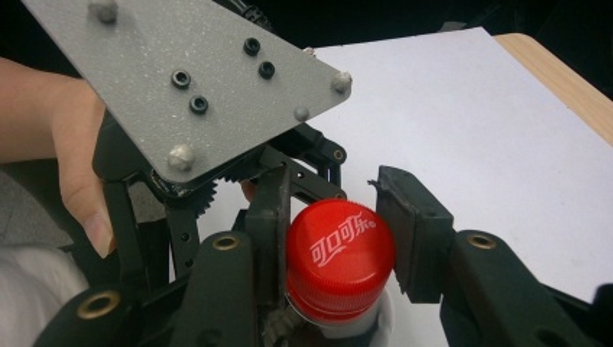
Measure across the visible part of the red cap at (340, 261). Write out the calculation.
True size ~ 3.2 cm
Edge pixels: (340, 200), (340, 321)
Size in pixels = 321 - 200 = 121 px
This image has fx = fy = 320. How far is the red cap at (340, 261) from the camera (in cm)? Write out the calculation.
Depth = focal length * true size / size in pixels = 320 * 3.2 / 121 = 8.5 cm
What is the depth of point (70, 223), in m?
0.43
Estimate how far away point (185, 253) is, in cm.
12.0
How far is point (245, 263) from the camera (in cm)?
6.1
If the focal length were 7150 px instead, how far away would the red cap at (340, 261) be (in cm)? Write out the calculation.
Depth = focal length * true size / size in pixels = 7150 * 3.2 / 121 = 189.1 cm
